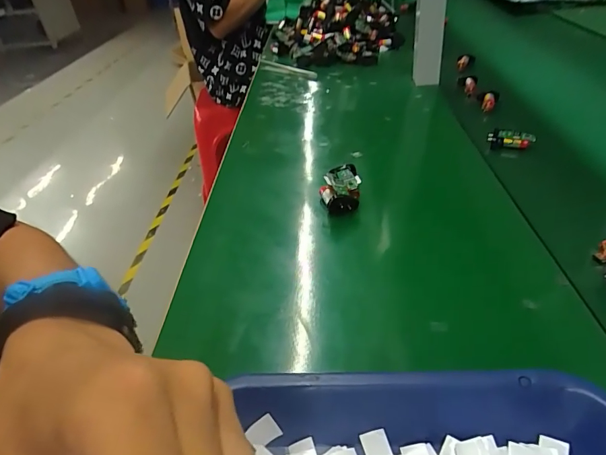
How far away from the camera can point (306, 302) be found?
345 mm

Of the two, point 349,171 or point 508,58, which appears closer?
point 349,171

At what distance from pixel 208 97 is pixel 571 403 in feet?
4.892

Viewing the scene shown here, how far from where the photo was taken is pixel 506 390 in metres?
0.244

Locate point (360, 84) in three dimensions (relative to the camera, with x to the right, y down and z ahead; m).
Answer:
(0.111, -0.276, 0.793)

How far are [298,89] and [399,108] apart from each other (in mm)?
190

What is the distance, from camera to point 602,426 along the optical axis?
229mm

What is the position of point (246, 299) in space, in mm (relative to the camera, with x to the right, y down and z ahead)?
(-48, 62, 353)

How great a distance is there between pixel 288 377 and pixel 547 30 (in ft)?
3.784

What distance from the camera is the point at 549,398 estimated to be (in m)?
0.240

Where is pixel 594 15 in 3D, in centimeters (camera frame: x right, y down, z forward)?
(71.9, -52.5, 101.6)

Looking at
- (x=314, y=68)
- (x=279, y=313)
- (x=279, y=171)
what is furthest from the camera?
(x=314, y=68)

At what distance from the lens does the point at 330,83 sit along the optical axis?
0.787 meters

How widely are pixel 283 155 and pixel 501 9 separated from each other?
39.67 inches

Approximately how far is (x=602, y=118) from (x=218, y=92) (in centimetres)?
113.1

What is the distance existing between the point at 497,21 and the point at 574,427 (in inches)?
46.37

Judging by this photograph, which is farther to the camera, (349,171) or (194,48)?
(194,48)

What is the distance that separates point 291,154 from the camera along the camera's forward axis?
0.557m

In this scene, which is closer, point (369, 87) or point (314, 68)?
point (369, 87)

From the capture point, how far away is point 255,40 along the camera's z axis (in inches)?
53.10

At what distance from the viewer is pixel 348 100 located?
0.734m

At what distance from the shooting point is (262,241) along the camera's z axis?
1.368 ft

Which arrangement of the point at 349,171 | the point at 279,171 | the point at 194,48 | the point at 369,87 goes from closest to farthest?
the point at 349,171
the point at 279,171
the point at 369,87
the point at 194,48
